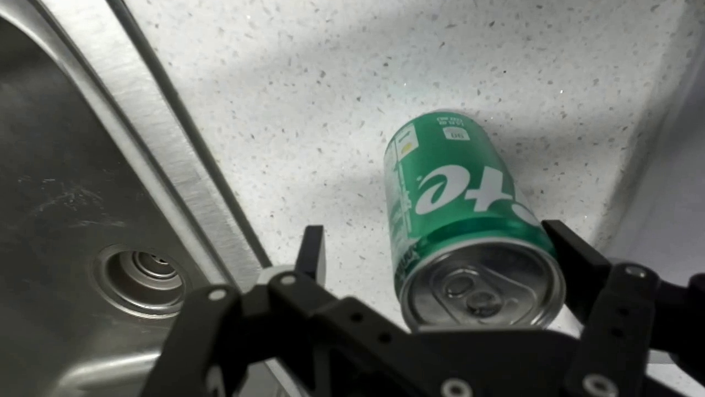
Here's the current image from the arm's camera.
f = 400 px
Q1. How much is the distance from the steel sink located at (72, 182) to the spot at pixel (439, 112) (inches)? Just the number.
A1. 14.4

Q2. Depth estimate for the steel sink located at (72, 182), please. Give it in inches. Just the number.
A2. 15.2

Q3. How much distance separates the camera from the spot at pixel (1, 230) (inches)? Just the number.
A3. 16.4

